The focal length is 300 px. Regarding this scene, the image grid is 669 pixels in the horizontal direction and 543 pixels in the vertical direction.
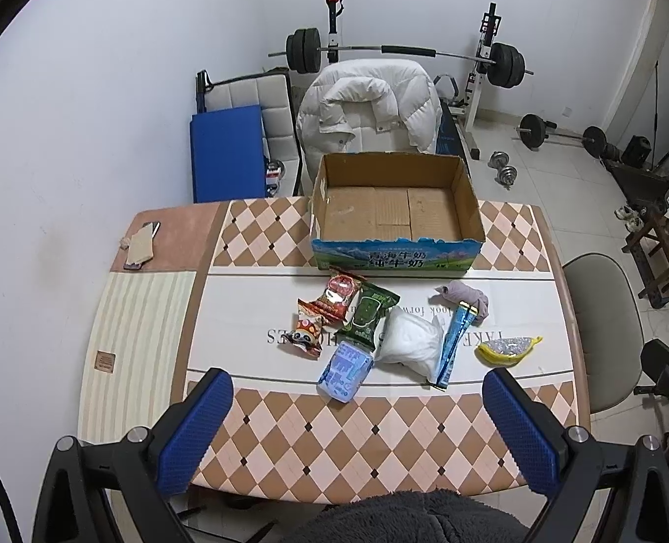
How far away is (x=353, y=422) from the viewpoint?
49.9 cm

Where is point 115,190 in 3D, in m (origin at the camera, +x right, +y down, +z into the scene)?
(-0.658, -0.244, 0.705)

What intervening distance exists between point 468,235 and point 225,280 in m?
0.559

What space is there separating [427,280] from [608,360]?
1.549ft

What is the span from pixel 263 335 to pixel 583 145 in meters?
3.121

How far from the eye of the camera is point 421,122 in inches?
44.04

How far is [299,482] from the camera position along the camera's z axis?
448 millimetres

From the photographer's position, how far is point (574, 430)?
0.196 feet

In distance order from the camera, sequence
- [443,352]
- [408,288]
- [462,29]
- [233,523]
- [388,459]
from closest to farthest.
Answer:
[388,459]
[443,352]
[408,288]
[233,523]
[462,29]

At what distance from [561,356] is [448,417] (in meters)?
0.299

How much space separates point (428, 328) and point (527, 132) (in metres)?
2.271

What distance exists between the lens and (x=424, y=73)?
1.008 metres

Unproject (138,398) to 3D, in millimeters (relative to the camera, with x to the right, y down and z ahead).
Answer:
(-448, 279, 533)

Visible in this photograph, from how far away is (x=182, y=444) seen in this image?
0.076m

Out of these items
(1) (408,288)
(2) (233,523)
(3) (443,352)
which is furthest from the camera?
(2) (233,523)

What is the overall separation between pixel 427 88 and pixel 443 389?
1.124 metres

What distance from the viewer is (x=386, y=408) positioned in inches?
19.93

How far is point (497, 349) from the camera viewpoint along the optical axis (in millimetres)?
525

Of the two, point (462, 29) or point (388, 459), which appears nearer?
point (388, 459)

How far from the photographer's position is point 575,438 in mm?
57

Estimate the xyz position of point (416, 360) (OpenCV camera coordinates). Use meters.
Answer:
(0.144, 0.157, 0.503)

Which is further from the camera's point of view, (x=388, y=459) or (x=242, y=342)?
(x=242, y=342)

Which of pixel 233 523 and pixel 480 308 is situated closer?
pixel 480 308
